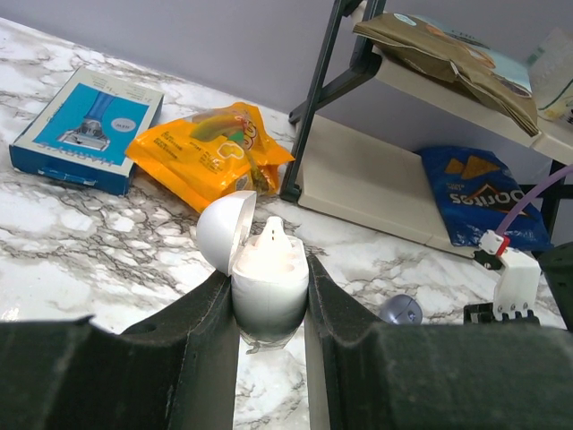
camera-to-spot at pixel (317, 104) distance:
0.51 meters.
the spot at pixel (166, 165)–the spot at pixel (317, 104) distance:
0.24 meters.
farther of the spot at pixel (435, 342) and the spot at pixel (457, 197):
The spot at pixel (457, 197).
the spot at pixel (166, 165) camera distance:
0.40 meters.
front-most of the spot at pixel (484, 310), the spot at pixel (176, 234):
The spot at pixel (484, 310).
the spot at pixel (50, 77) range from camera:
0.49 meters.
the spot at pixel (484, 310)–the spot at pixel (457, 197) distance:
0.35 meters.
